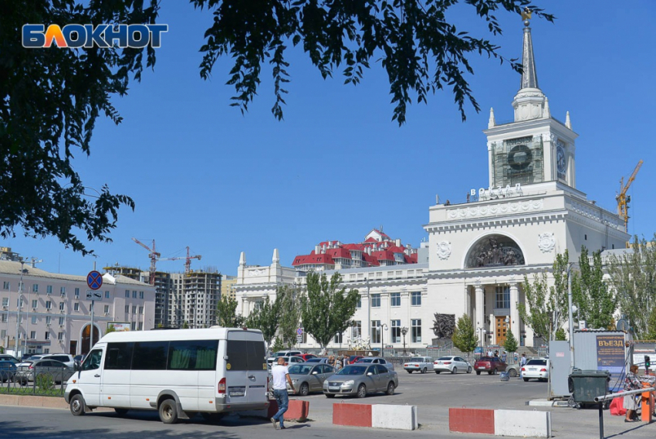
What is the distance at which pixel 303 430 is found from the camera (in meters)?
17.9

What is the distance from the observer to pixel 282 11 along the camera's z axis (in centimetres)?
623

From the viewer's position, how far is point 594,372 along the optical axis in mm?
19422

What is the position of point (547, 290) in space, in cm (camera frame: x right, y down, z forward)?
(2168, 697, 7100)

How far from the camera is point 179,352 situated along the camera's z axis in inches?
749

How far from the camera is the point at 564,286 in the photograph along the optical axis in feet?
203

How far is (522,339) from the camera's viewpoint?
243 feet

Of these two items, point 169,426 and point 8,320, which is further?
point 8,320

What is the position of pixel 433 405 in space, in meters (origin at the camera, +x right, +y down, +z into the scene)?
(3.85, 6.78, 26.27)

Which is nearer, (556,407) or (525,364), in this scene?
(556,407)

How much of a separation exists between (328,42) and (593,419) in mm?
17265

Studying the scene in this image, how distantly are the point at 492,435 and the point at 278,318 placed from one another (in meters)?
64.3

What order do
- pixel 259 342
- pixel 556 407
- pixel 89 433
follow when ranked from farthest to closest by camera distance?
pixel 556 407 > pixel 259 342 > pixel 89 433

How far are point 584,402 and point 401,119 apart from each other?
51.9 feet

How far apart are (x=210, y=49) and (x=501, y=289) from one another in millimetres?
75212

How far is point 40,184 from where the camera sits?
8.28 meters

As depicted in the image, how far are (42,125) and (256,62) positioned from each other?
223cm

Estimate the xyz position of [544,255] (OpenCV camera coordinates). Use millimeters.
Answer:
(22066, 3658, 73312)

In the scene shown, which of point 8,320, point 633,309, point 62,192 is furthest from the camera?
point 8,320

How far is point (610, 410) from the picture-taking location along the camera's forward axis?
2167 centimetres

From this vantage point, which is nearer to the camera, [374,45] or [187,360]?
[374,45]

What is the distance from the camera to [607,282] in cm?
6719

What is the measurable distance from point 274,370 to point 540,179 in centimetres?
6647
